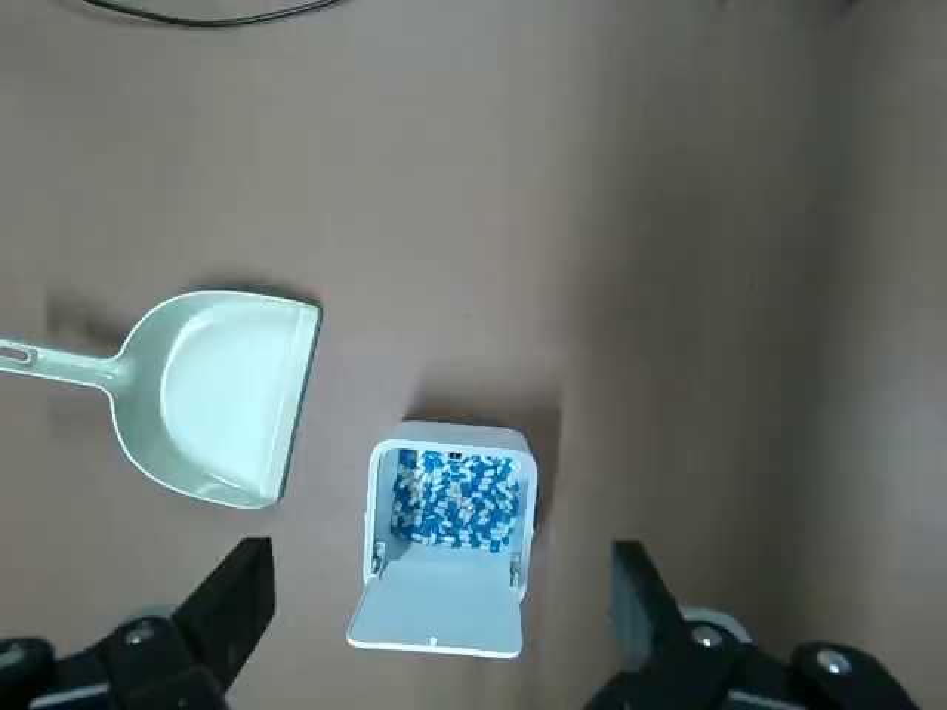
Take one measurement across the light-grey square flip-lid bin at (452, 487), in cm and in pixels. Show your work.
Actual span ≈ 14.8 cm
Edges: (366, 531), (530, 548)
Span in pixels = √((530 - 366)² + (548 - 531)²) = 165 px
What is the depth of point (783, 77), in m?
0.585
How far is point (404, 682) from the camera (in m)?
0.655
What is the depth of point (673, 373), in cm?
61.6
